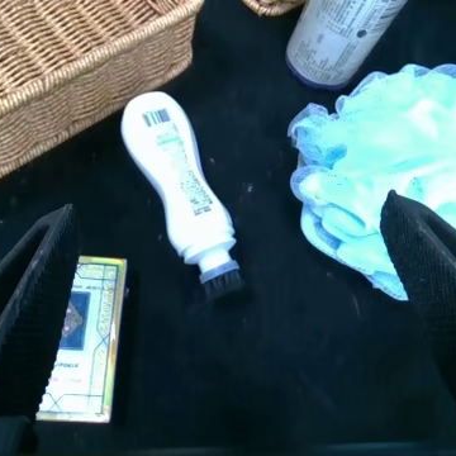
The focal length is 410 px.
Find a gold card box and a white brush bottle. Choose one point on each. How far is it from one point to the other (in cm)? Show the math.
Gold card box: pixel (85, 336), depth ~ 24.2 cm
White brush bottle: pixel (179, 190), depth ~ 26.6 cm
Difference in the image plane ~ 10.4 cm
Depth difference = 26.6 - 24.2 = 2.4 cm
Straight-line distance = sqrt(difference in the image plane**2 + depth difference**2) = sqrt(10.4**2 + 2.4**2) = 10.7 cm
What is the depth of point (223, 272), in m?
0.26
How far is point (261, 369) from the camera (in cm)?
26.6
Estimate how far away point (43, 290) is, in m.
0.10
